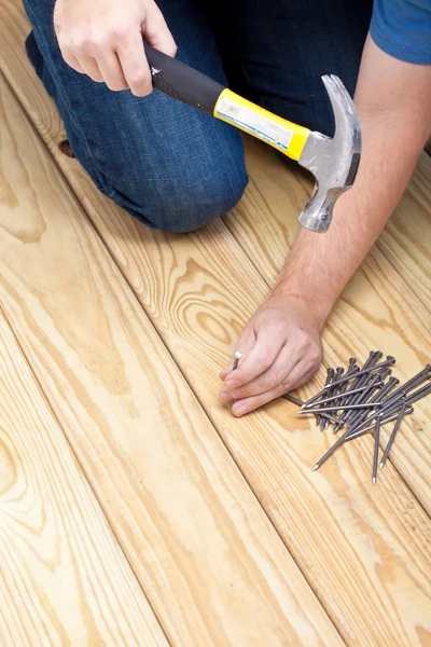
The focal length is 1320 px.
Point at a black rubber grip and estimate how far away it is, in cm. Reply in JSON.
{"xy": [182, 81], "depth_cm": 115.6}
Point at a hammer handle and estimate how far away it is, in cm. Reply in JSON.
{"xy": [223, 104], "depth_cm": 113.3}
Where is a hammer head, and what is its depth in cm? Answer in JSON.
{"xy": [332, 157], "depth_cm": 110.8}
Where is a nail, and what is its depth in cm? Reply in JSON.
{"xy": [339, 408], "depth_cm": 137.5}
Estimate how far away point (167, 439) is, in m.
1.353
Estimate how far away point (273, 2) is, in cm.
164.9
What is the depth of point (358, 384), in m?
1.412
